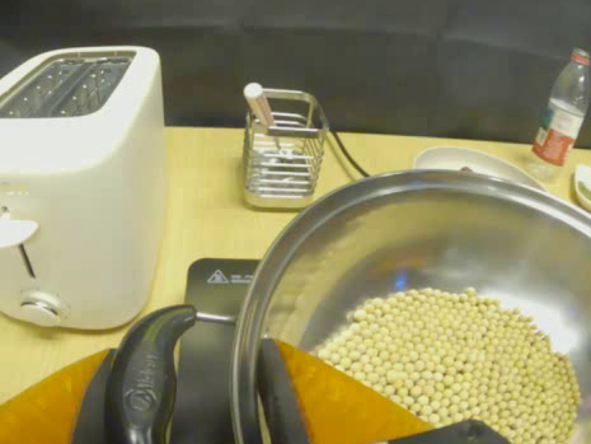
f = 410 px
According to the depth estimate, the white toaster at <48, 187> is 16.8 centimetres from the camera.
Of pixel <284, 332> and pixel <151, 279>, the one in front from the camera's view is pixel <284, 332>.
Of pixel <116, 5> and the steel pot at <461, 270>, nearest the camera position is the steel pot at <461, 270>.
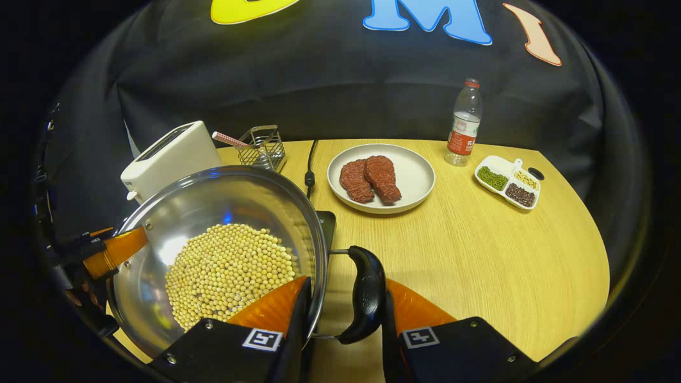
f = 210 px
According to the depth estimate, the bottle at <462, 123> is 35.6 centimetres from the camera.
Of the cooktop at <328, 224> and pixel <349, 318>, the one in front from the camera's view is pixel <349, 318>.
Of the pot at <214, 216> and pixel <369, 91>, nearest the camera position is the pot at <214, 216>.
